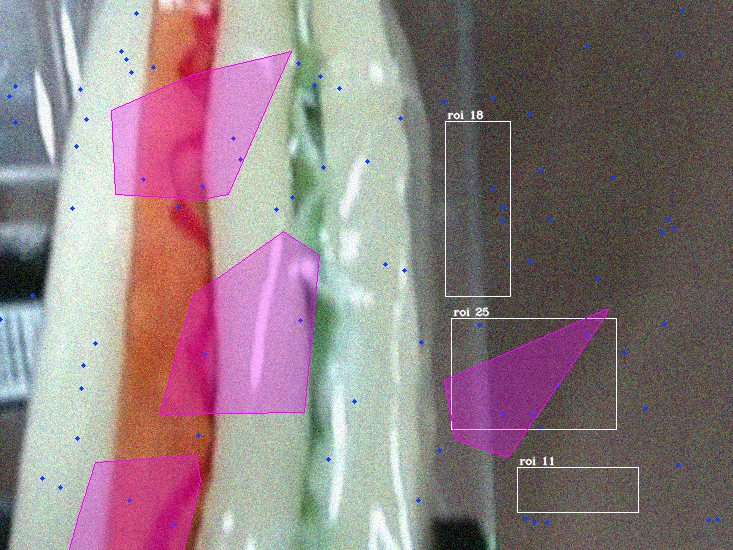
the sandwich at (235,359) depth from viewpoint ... 140 mm
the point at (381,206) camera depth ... 148 mm
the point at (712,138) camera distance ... 361 mm
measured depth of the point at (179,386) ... 139 mm
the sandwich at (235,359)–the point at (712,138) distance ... 266 mm
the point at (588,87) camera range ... 349 mm
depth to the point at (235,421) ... 137 mm
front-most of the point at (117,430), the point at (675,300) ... the point at (117,430)
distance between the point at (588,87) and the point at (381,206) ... 220 mm
